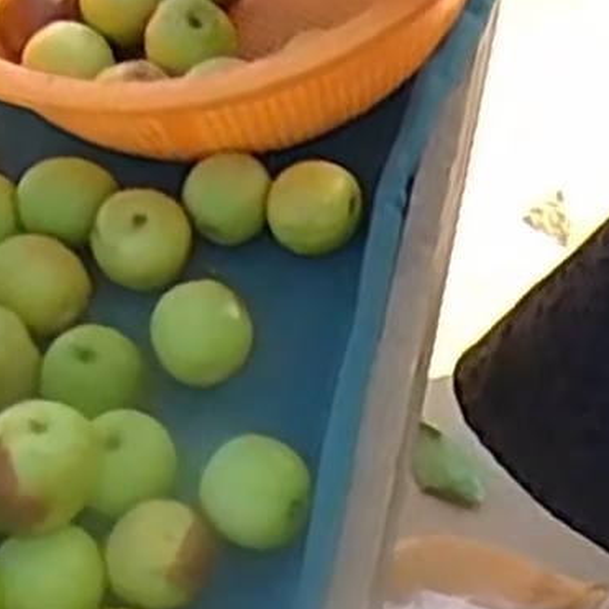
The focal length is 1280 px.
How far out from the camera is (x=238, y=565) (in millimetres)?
410

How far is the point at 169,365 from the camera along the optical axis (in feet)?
1.472

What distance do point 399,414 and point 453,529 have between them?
40.2 centimetres

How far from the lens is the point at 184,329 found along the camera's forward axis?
45.0 cm

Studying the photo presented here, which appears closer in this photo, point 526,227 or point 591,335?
point 591,335

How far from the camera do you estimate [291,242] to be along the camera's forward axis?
0.481m

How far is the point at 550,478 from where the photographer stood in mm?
596

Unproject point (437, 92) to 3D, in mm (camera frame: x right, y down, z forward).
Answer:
(52, -82, 492)

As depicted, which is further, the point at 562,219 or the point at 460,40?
the point at 562,219

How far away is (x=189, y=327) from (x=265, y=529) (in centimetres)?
7.9

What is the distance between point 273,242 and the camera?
19.15 inches

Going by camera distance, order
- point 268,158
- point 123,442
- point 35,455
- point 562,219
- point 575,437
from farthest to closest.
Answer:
point 562,219 > point 575,437 > point 268,158 > point 123,442 > point 35,455

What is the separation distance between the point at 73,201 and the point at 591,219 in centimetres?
56.6

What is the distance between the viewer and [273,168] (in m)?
0.496

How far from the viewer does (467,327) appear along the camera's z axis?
3.189ft

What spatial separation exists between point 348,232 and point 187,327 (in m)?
0.072

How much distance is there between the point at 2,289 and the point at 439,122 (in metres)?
0.175

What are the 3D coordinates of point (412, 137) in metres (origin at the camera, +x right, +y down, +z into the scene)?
(0.041, -0.063, 0.483)

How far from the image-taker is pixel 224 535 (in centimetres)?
41.2

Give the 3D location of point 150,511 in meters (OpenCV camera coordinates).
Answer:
(-0.048, 0.064, 0.411)

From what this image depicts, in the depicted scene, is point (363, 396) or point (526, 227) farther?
point (526, 227)

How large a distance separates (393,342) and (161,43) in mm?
164

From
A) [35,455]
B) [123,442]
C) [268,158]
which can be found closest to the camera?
[35,455]
